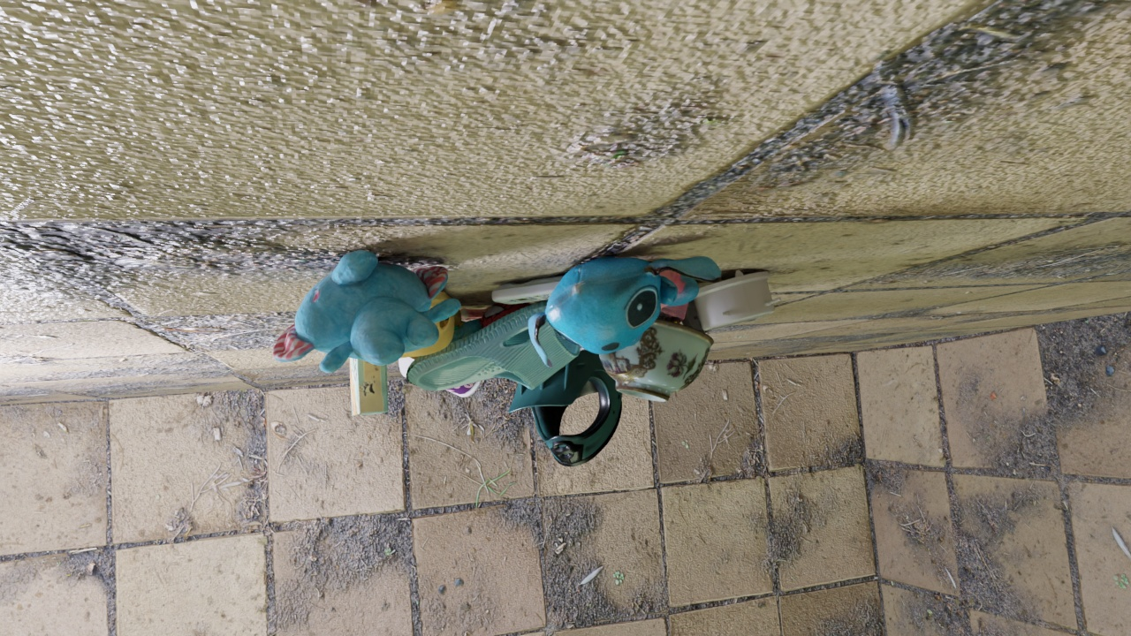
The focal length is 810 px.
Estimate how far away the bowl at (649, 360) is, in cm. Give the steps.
Opposite edges: (616, 389), (707, 334)
Physical span ≈ 14.2 cm
Apparent span = √((707 - 616)² + (389 - 334)²) = 106 px
Distance from the camera = focal length · physical span / apparent span = 810 · 14.2 / 106 = 108.5 cm
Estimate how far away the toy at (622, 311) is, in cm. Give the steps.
Opposite edges: (583, 349), (704, 256)
Physical span ≈ 16.3 cm
Apparent span = √((704 - 583)² + (349 - 256)²) = 153 px
Distance from the camera = focal length · physical span / apparent span = 810 · 16.3 / 153 = 86.3 cm
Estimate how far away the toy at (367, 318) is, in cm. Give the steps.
Opposite edges: (296, 311), (458, 311)
Physical span ≈ 14.8 cm
Apparent span = 458 - 296 = 162 px
Distance from the camera = focal length · physical span / apparent span = 810 · 14.8 / 162 = 74.0 cm
